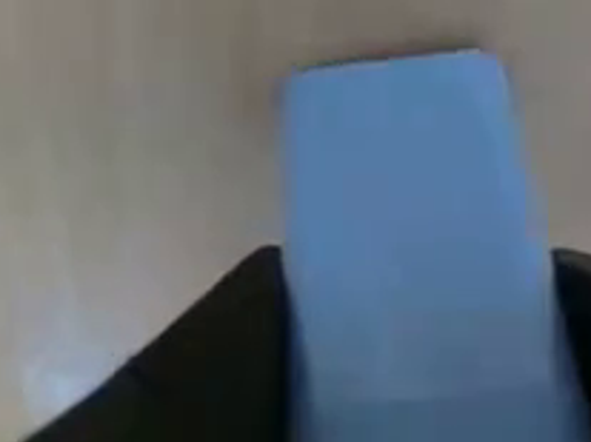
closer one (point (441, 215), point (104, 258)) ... Point (441, 215).
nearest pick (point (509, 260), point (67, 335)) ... Point (509, 260).
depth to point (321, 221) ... 9.4 cm.
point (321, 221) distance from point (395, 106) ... 1.6 cm.
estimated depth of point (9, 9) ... 9.7 cm.
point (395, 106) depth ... 10.1 cm.
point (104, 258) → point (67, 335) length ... 1.9 cm.
